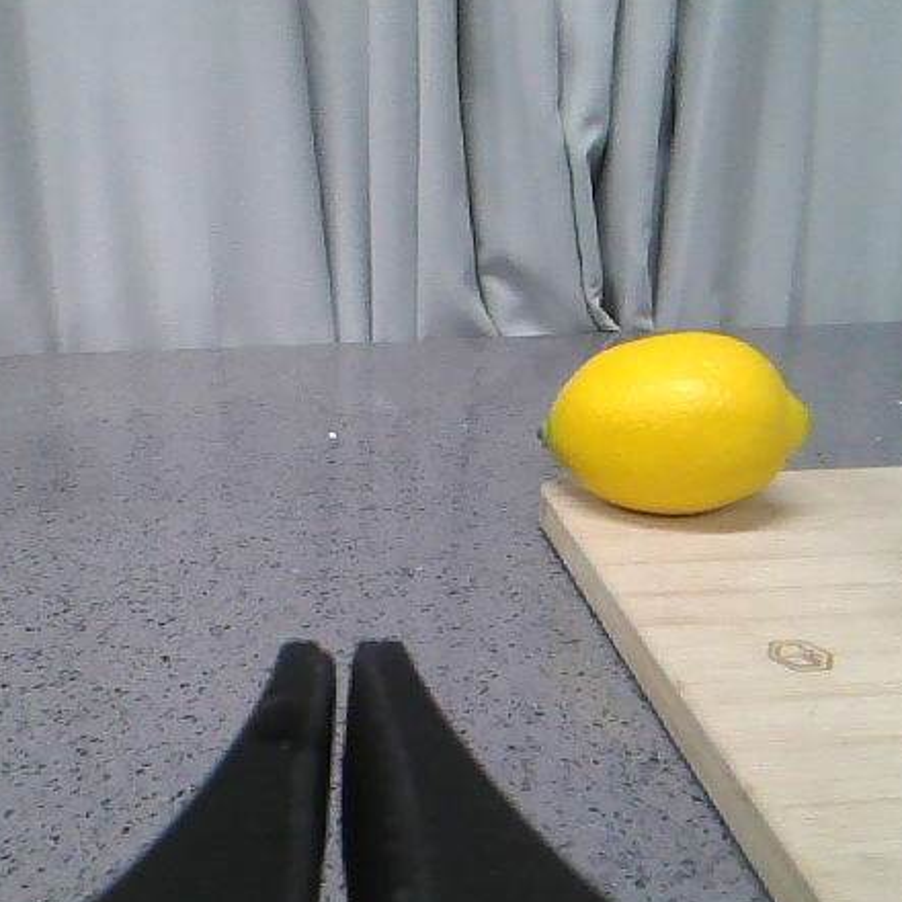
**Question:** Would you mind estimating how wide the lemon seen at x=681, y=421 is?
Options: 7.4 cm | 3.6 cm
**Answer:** 7.4 cm

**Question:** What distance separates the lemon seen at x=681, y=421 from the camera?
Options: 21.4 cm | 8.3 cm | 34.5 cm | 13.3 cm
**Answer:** 34.5 cm

